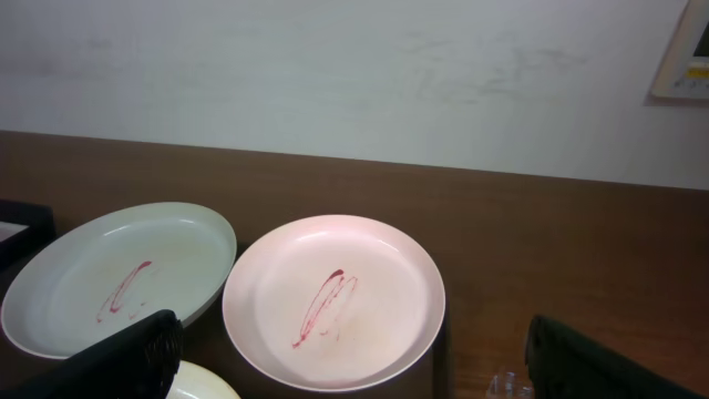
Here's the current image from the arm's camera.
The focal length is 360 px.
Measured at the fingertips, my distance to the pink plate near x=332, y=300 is 0.237 meters.
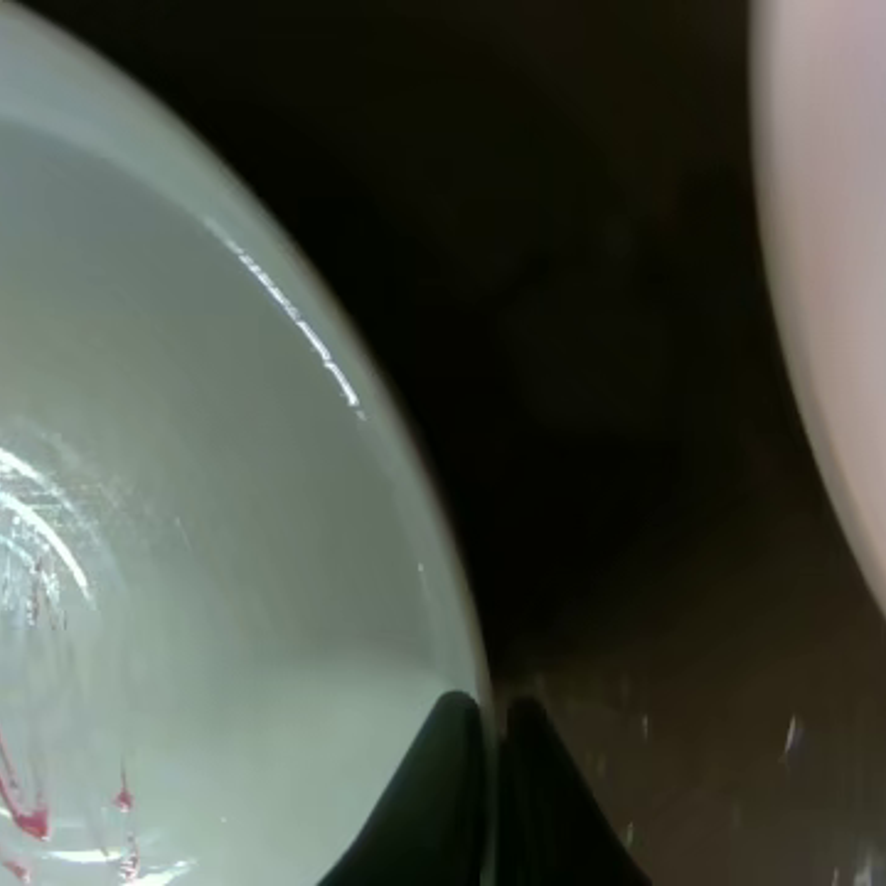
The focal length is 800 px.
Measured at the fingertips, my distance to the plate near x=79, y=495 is 0.069 meters.
